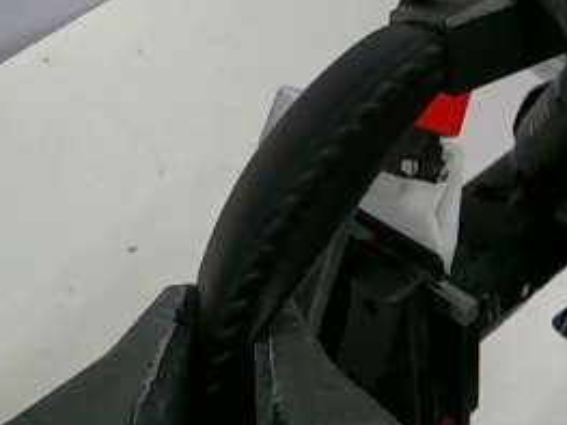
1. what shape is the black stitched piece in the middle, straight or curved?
It's curved, like an arc.
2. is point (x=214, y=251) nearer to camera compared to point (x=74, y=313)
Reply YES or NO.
YES
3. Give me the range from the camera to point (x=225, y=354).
Maybe 115mm.
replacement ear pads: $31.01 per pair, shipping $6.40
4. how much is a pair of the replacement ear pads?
A pair of replacement ear pads costs $31.01.
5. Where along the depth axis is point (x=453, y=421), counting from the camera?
That's 342mm.
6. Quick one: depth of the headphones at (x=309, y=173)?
114mm, roughly.
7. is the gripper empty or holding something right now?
It's holding something, a black stitched band.
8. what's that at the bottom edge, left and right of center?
Those are the dark gripper's two fingers.
